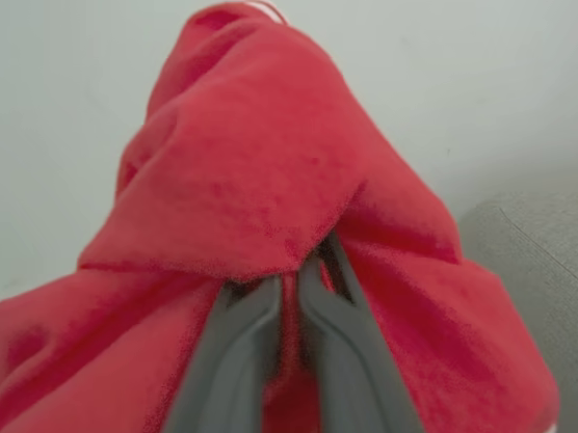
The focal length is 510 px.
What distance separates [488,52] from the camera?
2.519ft

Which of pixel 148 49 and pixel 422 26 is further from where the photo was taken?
pixel 422 26

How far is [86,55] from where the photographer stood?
0.57 meters

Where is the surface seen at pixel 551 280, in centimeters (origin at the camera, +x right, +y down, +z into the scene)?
(26.9, 6.6, 52.7)

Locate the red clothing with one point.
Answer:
[256,209]

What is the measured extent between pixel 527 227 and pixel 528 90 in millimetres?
380

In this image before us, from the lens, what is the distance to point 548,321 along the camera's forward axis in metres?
0.52

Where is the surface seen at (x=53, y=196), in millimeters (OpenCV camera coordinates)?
(-309, -26, 655)

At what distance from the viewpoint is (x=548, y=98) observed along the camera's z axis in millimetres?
874

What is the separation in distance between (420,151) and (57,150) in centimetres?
55.1

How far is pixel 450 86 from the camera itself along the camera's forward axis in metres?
0.78

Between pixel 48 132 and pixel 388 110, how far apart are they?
1.563ft

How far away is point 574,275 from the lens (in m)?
0.52

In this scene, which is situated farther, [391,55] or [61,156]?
[391,55]

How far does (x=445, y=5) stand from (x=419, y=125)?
0.613 feet

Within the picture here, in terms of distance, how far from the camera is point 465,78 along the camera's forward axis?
30.84 inches

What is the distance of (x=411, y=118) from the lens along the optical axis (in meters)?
0.79
